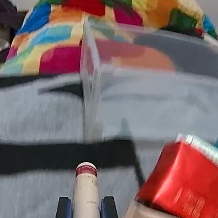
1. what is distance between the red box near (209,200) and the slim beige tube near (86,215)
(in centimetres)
9.7 centimetres
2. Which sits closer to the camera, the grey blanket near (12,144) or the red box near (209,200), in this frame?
the red box
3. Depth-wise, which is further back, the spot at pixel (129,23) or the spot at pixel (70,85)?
the spot at pixel (129,23)
